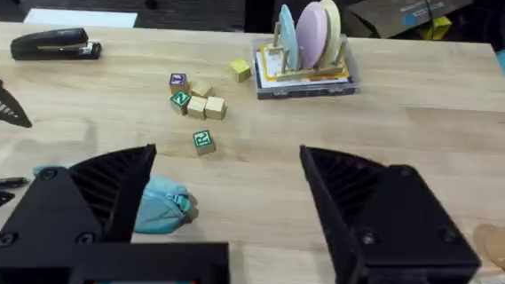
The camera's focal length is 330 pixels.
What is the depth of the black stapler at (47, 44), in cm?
66.8
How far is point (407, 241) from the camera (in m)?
0.104
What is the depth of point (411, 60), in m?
0.667
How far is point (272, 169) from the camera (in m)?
0.550
